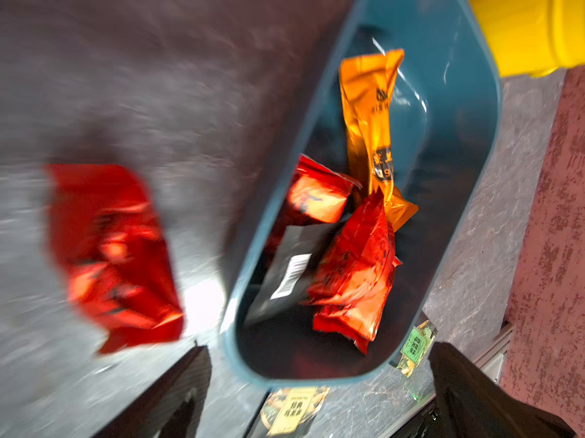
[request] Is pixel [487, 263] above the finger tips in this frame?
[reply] Yes.
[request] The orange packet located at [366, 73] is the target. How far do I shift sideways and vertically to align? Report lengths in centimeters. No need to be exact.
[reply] It needs 3 cm right and 9 cm up.
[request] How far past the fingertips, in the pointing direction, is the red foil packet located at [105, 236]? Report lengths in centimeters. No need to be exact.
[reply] Still 3 cm.
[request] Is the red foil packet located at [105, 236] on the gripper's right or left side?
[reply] I'd say left.
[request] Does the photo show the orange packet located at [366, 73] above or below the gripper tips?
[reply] The orange packet located at [366, 73] appears above the gripper tips in the photo.
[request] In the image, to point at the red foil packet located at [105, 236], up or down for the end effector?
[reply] In the picture, up.
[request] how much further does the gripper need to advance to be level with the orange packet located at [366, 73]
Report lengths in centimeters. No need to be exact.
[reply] About 12 cm.
